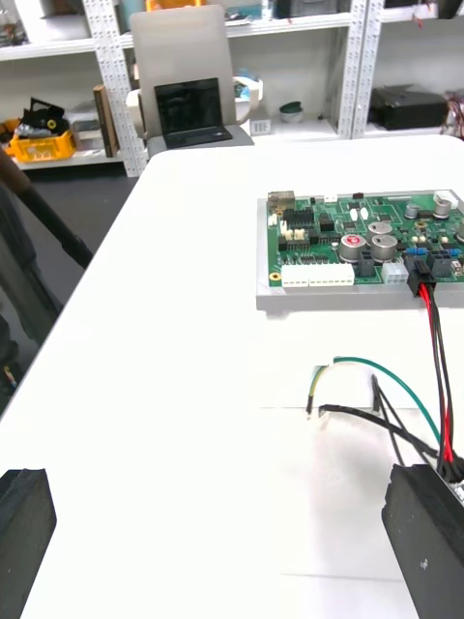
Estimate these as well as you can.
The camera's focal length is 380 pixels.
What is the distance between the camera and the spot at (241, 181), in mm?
806 mm.
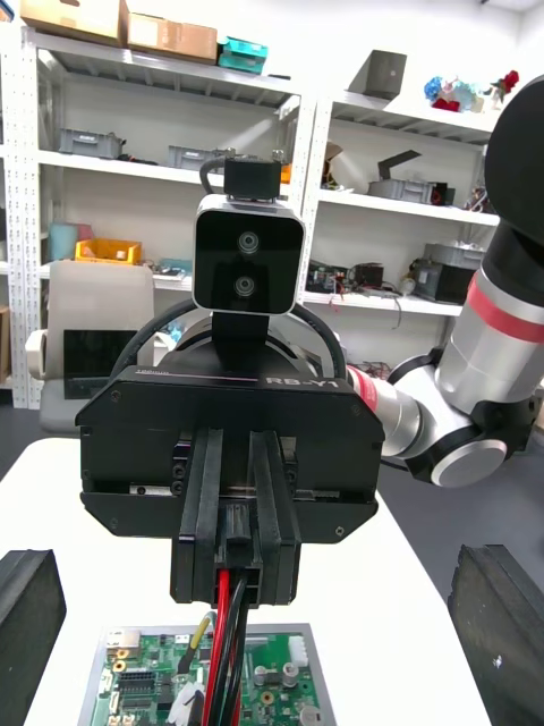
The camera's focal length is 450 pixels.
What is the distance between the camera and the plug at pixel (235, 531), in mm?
113 mm.
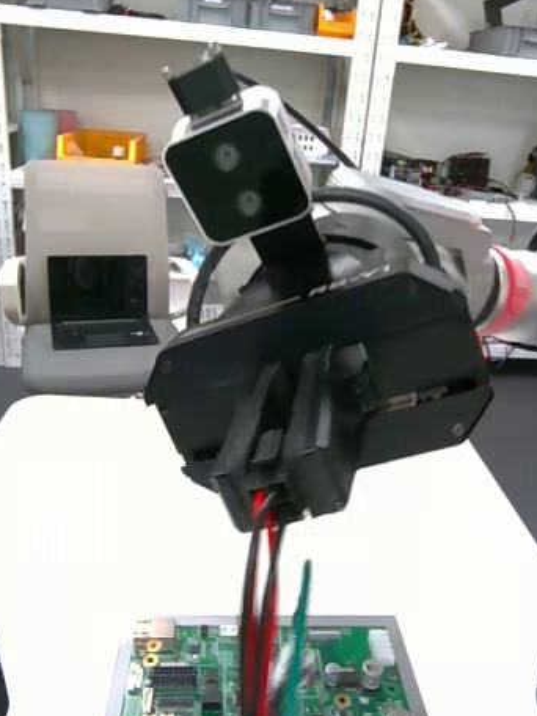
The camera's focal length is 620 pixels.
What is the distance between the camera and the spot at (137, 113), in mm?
2706 mm.
